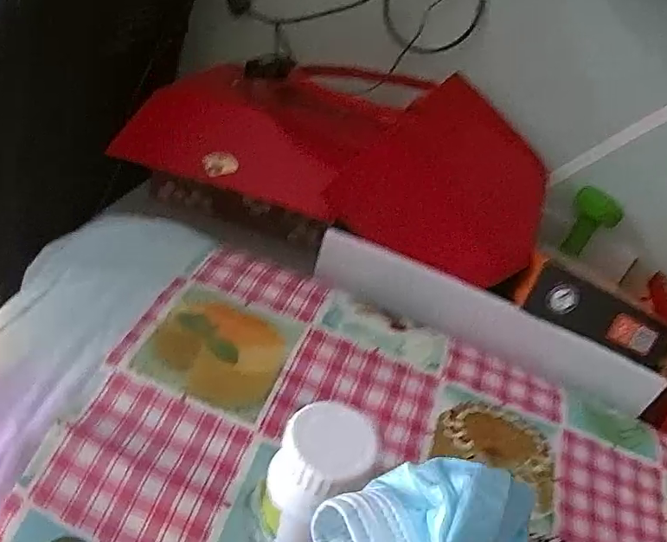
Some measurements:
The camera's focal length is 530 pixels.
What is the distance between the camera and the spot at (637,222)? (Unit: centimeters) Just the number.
70.0

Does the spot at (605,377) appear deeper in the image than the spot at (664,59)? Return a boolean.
false

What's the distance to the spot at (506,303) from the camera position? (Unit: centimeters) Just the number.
50.7

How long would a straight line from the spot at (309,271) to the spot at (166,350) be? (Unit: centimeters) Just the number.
27.9

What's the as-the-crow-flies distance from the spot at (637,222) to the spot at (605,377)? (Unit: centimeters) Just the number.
32.3

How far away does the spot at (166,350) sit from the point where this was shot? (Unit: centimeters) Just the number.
40.1

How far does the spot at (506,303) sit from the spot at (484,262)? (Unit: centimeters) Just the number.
4.7

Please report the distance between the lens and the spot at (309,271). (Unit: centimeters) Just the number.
65.6

